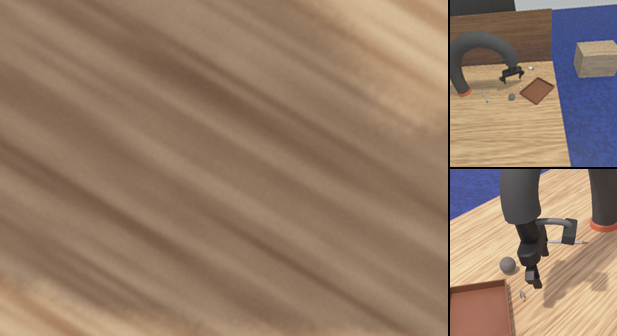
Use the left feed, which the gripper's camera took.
Is the point at 236,16 nearer the camera than the point at 16,231 is? (yes/no)
=> Yes
What is the distance between the camera and the point at 325,304 in centimetres? Roughly is fine.
=> The z-distance from the camera to the point at 325,304 is 16cm.
Depth estimate for the point at 175,302, please. Report lengths in centimetres. Roughly is fine.
=> In this image, the depth of the point at 175,302 is roughly 17cm.
Next, the distance between the point at 66,171 and the point at 325,304. Report lengths in centimetres. Roughly is fine.
=> The distance separating the point at 66,171 and the point at 325,304 is roughly 7cm.
How far does the point at 119,95 lie from the point of view of this shot in centimetres? Roughly is fine.
=> The point at 119,95 is at a depth of 17cm.
